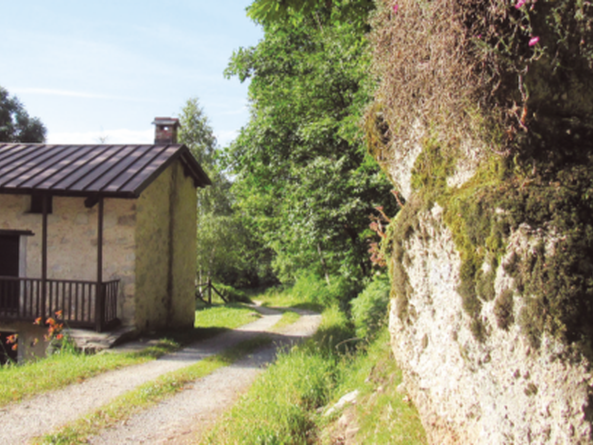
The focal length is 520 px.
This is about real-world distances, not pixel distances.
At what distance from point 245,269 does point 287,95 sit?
2118cm

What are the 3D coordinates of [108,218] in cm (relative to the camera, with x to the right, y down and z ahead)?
(-418, -10, 1116)

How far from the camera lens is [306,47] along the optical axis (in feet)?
48.1

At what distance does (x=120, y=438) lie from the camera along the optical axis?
200 inches

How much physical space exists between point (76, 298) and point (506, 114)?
959cm

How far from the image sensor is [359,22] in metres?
6.51

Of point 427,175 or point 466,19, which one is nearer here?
point 466,19

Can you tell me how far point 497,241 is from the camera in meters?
2.82

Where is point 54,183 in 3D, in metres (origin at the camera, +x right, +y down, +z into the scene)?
(-5.07, -0.83, 10.44)

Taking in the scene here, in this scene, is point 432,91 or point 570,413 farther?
point 432,91

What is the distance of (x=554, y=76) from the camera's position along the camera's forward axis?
9.66 ft

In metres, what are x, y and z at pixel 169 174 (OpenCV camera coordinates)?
(-3.37, -1.28, 13.45)

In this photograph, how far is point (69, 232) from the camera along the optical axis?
11262 millimetres

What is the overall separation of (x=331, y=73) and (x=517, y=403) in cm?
1020

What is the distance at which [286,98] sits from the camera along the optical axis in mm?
13558

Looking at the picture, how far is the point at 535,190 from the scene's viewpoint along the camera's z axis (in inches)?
109

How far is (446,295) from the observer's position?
10.8 ft

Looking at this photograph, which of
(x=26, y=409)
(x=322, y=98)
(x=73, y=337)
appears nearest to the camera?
(x=26, y=409)

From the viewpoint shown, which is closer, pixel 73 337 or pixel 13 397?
pixel 13 397

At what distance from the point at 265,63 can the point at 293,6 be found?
975 centimetres

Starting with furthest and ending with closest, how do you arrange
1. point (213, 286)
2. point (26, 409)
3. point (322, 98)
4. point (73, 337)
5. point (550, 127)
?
point (213, 286) > point (322, 98) > point (73, 337) > point (26, 409) > point (550, 127)

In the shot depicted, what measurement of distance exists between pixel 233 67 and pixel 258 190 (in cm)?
390

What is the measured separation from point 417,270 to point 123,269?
883 centimetres
